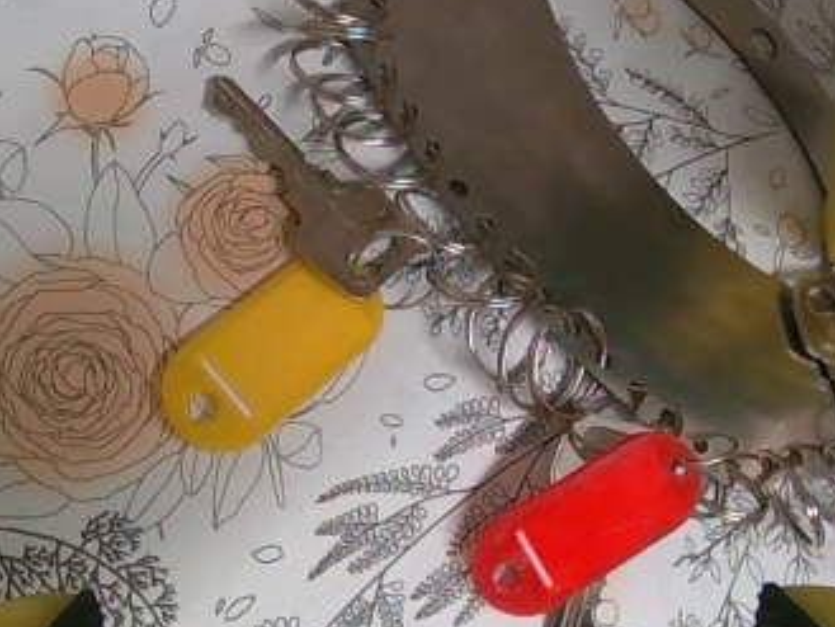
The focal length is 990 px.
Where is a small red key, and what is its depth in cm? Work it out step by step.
Location: (559, 544)
Edge pixels: (483, 590), (696, 458)
Apparent size = √((696 - 483)² + (590 - 458)²) = 251 px
Physical size ≈ 4.9 cm
Depth = focal length × physical size / apparent size = 990 × 4.9 / 251 = 19.3 cm
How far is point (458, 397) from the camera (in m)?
0.20
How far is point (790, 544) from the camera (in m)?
0.22
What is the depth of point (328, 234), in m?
0.20
